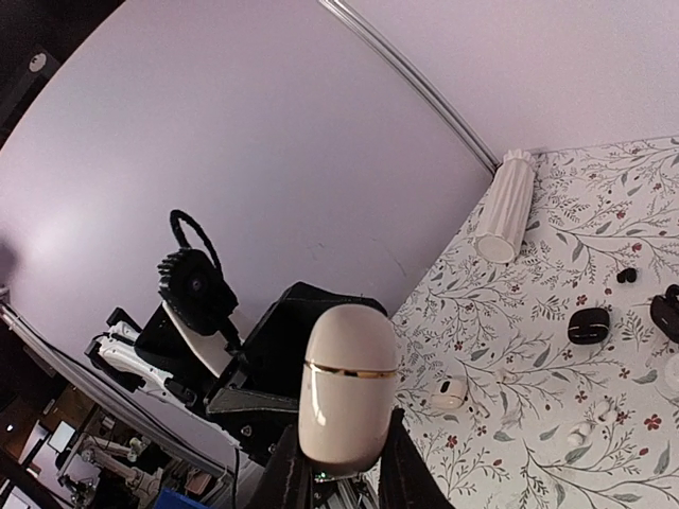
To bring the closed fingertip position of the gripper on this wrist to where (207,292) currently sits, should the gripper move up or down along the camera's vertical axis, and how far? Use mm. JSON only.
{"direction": "up", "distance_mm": 28}

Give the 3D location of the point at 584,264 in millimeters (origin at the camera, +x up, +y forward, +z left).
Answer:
(-16, 427, -339)

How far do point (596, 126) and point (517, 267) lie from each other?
12.09 inches

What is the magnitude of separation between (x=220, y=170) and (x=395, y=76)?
455 millimetres

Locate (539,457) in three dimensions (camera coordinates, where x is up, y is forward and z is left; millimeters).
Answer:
(-218, 303, -211)

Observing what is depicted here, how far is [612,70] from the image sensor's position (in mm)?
399

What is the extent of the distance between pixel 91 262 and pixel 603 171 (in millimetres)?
996

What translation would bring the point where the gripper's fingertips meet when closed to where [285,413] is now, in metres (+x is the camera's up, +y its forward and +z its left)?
(-0.029, 0.077, 0.029)

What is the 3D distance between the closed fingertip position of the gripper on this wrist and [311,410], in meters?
0.026

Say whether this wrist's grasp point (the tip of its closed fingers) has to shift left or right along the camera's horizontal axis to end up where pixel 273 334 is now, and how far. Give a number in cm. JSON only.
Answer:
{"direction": "left", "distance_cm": 4.7}

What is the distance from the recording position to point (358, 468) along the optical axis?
0.074m

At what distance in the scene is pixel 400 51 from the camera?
29.39 inches

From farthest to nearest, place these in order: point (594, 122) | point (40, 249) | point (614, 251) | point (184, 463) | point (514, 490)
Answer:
1. point (184, 463)
2. point (40, 249)
3. point (594, 122)
4. point (614, 251)
5. point (514, 490)

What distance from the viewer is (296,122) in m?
0.731

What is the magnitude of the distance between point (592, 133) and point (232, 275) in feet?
2.507

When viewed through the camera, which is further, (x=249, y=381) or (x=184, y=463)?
(x=184, y=463)

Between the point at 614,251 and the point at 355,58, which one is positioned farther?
the point at 355,58

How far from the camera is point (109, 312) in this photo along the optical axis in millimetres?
657

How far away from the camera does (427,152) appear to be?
82.0 cm

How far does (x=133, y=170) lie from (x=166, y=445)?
62.6cm

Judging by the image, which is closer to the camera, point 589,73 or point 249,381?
point 249,381

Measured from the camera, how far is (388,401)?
7.9 centimetres

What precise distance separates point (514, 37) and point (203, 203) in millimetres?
667

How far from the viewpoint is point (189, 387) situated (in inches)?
12.07

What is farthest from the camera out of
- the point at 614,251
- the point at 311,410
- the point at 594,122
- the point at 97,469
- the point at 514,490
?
the point at 97,469

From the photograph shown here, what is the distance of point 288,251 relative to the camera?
0.755 m

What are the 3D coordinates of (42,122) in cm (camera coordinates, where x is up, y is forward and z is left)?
(28.4, 56.7, 64.9)
